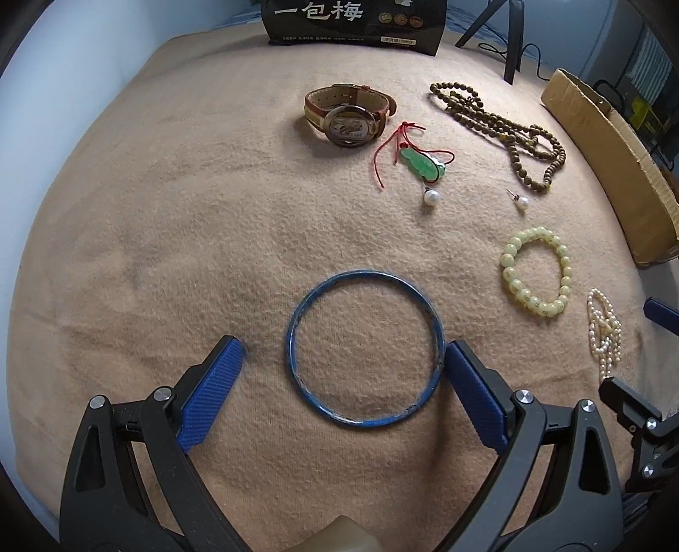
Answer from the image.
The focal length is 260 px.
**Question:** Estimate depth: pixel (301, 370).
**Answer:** 0.104 m

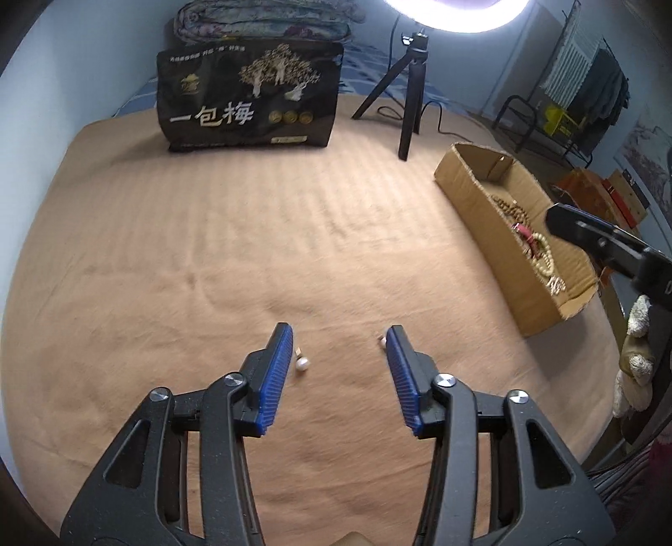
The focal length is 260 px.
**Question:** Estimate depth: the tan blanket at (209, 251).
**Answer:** 0.217 m

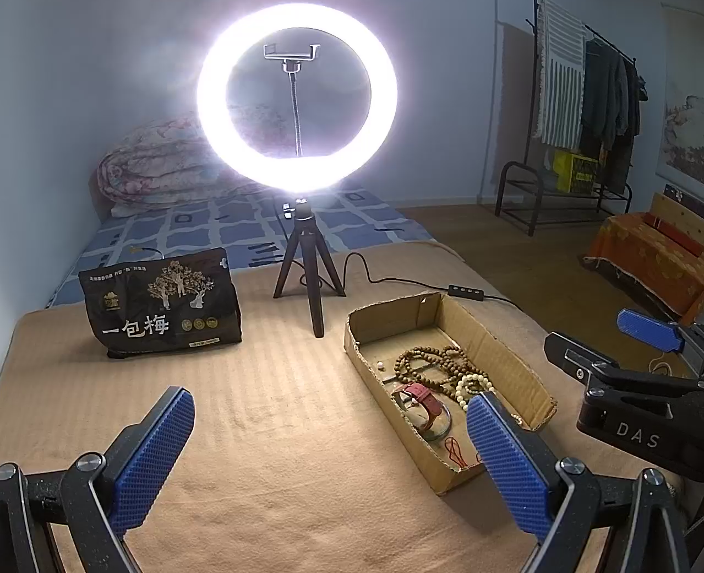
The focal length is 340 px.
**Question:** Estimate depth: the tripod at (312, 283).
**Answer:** 0.512 m

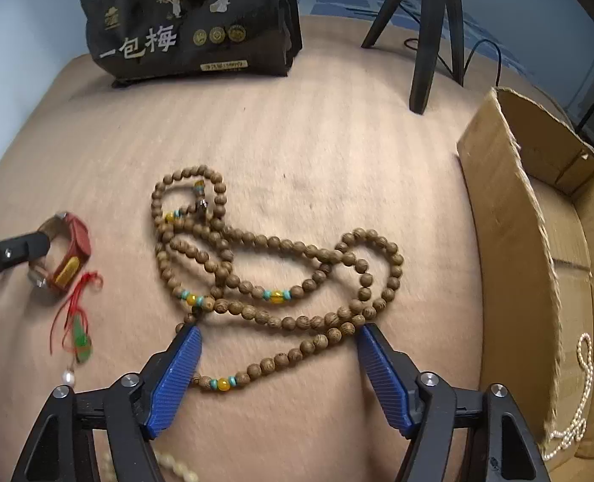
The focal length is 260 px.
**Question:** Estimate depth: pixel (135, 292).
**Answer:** 0.123 m

